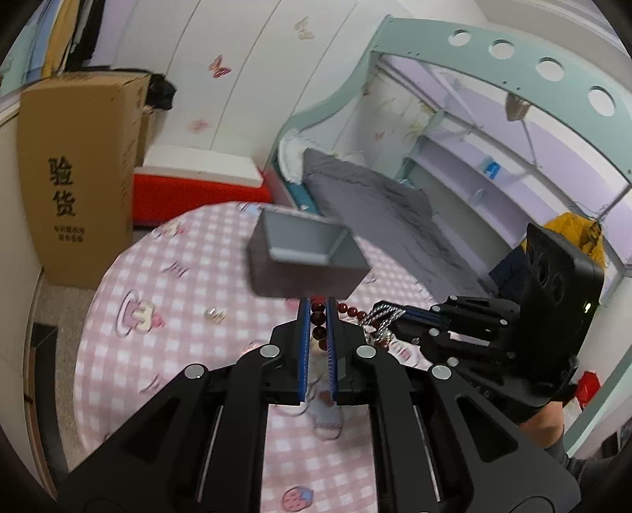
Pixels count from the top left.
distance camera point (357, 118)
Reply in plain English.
Relative to the camera, point (357, 118) sits at a depth of 150.3 cm.

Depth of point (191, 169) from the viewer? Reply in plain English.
The range from the camera to point (191, 169) is 102.0 cm.

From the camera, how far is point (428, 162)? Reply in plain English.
Point (428, 162) is at a depth of 178.7 cm.

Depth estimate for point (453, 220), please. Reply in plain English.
The depth at point (453, 220) is 163.0 cm.

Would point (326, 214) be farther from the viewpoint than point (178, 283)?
yes

